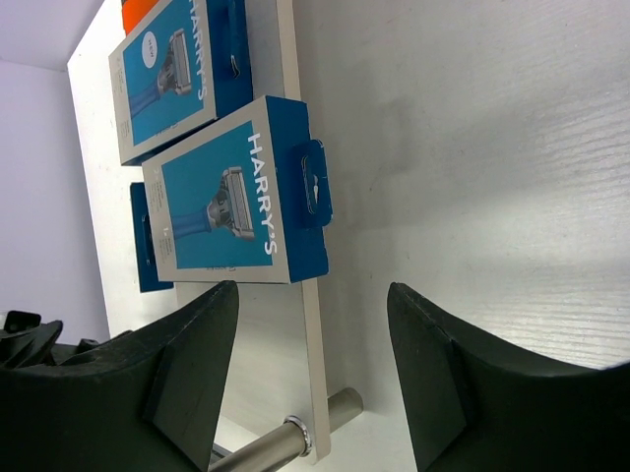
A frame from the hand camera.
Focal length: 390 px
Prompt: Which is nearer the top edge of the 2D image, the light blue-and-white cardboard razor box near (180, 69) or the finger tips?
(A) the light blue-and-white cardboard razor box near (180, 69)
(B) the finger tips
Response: (A)

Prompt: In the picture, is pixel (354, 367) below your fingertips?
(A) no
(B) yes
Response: (B)

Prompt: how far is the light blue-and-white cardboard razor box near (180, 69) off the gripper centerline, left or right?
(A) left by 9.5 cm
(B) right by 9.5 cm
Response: (A)

